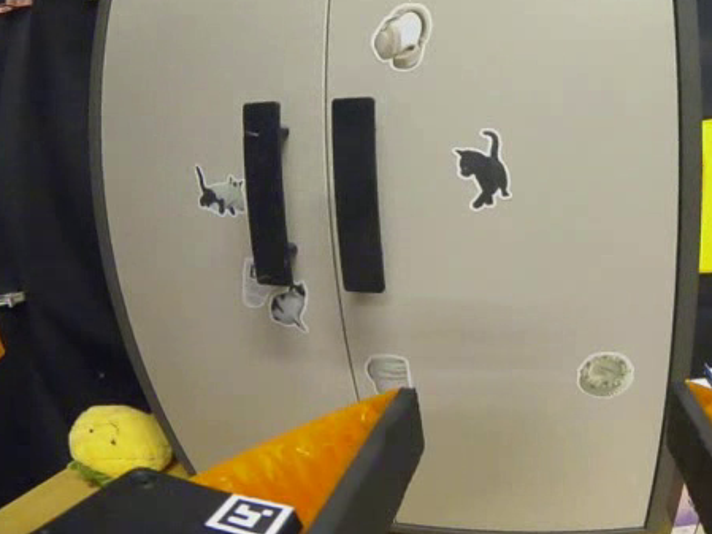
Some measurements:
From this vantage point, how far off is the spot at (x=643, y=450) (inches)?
14.9 inches
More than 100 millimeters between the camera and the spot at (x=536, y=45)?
yep
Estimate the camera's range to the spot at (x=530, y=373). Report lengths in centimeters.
38.3 centimeters
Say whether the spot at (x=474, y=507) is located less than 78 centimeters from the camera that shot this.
yep
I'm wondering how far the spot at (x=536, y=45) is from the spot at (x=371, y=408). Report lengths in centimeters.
28.1 centimeters
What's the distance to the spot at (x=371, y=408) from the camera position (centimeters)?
15.3 centimeters
